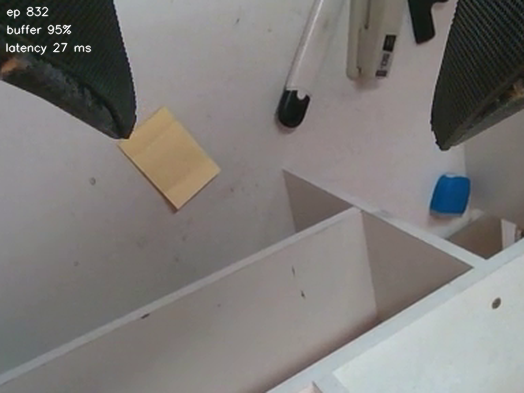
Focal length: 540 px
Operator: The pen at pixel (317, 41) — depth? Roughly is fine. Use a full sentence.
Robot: Seen from the camera, the pen at pixel (317, 41) lies at a depth of 49 centimetres.
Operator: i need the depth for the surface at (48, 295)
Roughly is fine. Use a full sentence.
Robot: The distance between the lens and the surface at (48, 295) is 45 centimetres.
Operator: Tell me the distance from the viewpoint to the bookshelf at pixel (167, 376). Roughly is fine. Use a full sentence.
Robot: The scene depth at the bookshelf at pixel (167, 376) is 39 centimetres.
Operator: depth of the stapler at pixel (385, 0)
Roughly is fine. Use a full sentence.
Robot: The z-distance from the camera to the stapler at pixel (385, 0) is 47 centimetres.
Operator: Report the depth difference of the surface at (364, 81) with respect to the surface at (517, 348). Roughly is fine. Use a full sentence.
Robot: The depth of the surface at (364, 81) exceeds that of the surface at (517, 348) by 18 centimetres.
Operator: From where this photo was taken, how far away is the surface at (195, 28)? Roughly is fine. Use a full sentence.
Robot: From the lens, the surface at (195, 28) is about 45 centimetres away.
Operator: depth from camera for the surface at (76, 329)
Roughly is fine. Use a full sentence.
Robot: From the viewpoint of this photo, the surface at (76, 329) is 48 centimetres away.
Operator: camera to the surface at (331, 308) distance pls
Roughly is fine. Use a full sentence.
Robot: In camera coordinates, the surface at (331, 308) has a depth of 44 centimetres.
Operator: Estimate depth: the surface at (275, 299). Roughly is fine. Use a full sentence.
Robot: In this image, the depth of the surface at (275, 299) is roughly 41 centimetres.
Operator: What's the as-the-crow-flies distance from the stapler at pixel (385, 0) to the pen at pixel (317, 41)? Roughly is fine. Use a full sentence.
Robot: The vector from the stapler at pixel (385, 0) to the pen at pixel (317, 41) has a length of 7 centimetres.
